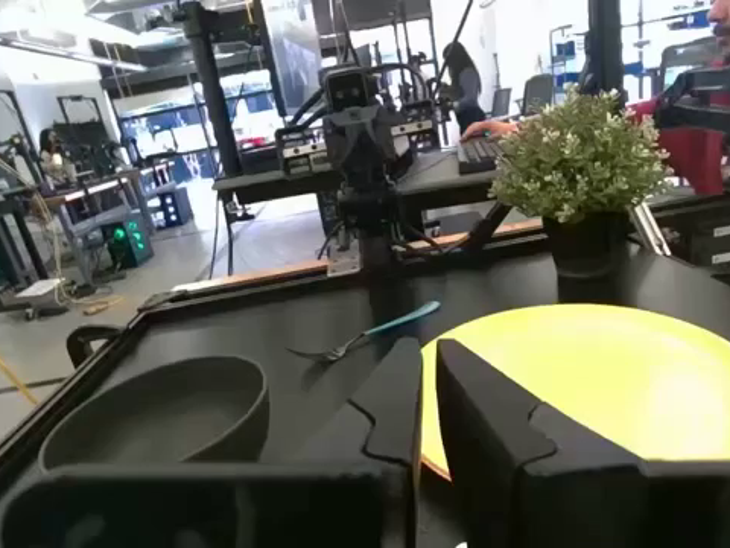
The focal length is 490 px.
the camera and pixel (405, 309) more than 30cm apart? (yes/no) Yes.
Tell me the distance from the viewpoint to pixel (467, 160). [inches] 43.9in.
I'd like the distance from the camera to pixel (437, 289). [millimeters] 656mm.
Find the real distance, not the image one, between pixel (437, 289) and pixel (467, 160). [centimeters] 55.5cm.
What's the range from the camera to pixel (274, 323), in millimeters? 660mm.
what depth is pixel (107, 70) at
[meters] 4.848m.
